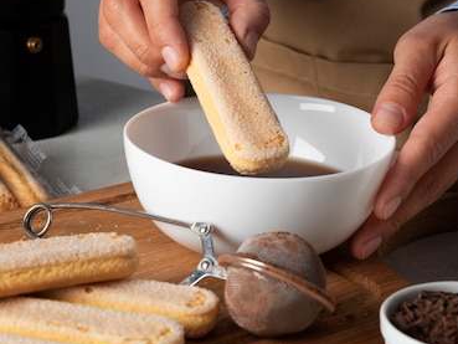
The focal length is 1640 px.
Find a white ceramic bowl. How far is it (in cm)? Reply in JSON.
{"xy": [258, 194], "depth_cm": 91.5}
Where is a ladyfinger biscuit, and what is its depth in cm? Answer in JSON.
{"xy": [150, 301], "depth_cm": 85.5}
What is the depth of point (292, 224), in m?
0.926
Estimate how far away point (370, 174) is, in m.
0.938
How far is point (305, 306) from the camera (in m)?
0.854
